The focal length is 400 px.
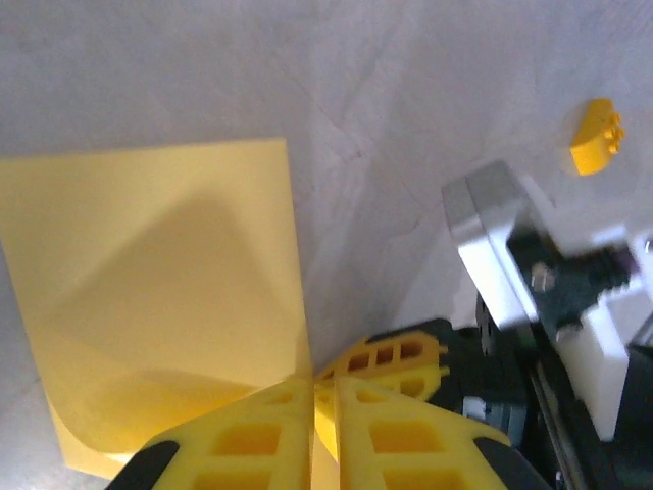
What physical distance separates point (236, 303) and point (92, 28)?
0.103 meters

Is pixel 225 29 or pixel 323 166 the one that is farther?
pixel 323 166

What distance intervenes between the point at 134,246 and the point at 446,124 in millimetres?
179

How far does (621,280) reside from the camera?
100 mm

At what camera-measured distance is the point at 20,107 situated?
11.3 cm

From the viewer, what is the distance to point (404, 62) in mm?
205

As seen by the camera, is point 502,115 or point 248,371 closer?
point 248,371

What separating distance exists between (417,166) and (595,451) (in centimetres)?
14.8

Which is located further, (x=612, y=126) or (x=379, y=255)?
(x=612, y=126)

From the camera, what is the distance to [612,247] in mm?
99

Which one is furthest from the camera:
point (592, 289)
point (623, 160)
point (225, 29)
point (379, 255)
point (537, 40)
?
point (623, 160)

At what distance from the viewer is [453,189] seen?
0.133 m

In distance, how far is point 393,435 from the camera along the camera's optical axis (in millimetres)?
71

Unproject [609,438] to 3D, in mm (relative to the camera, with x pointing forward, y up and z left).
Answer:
(124, -60, -90)

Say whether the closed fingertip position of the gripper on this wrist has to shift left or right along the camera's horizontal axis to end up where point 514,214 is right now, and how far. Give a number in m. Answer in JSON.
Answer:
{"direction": "right", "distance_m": 0.049}

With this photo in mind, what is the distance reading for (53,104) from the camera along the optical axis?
0.117m

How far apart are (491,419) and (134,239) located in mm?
132

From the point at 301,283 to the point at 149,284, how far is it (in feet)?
0.208

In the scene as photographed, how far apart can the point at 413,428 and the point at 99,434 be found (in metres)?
0.112

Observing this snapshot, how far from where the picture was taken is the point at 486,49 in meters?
0.248

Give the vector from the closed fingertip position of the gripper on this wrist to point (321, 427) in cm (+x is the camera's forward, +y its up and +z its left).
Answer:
(7.0, -3.8, 0.0)

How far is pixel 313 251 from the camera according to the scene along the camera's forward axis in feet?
0.585

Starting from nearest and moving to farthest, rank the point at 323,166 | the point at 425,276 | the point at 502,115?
1. the point at 323,166
2. the point at 425,276
3. the point at 502,115

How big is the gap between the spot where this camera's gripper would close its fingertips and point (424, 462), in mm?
38

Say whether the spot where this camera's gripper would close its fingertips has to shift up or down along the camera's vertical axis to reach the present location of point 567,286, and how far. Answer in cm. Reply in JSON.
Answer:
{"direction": "up", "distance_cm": 2.5}

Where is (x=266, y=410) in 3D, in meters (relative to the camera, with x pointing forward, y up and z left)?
(0.073, -0.030, 0.010)

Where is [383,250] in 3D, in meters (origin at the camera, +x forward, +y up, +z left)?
(0.204, -0.002, -0.032)
